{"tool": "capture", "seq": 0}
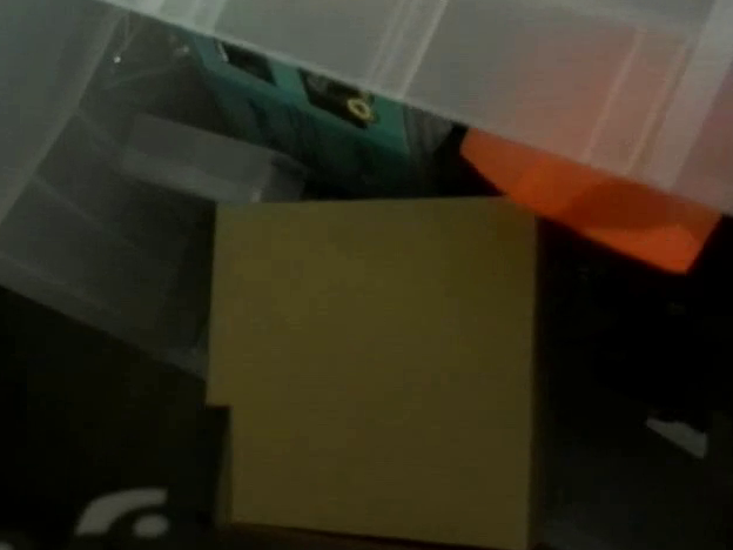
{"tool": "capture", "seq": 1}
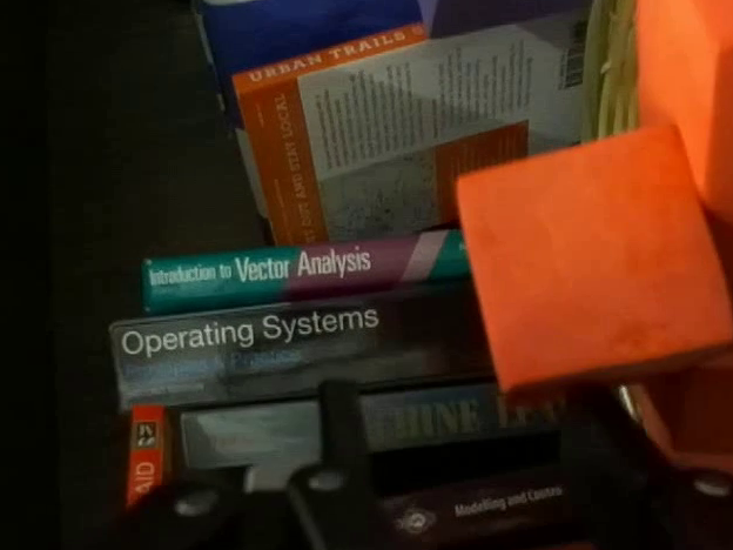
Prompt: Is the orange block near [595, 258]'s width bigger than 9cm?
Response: No

